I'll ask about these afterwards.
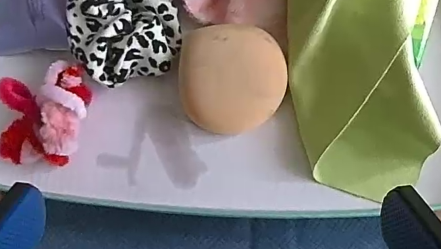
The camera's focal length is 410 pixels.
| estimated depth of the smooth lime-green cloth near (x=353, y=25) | 16.4 cm |
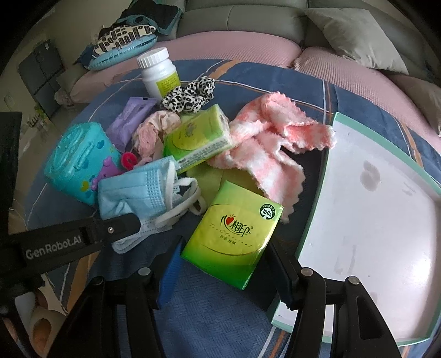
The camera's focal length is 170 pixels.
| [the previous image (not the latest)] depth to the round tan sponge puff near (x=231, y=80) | 17.2 cm |
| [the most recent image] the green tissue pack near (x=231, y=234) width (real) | 4.4 cm |
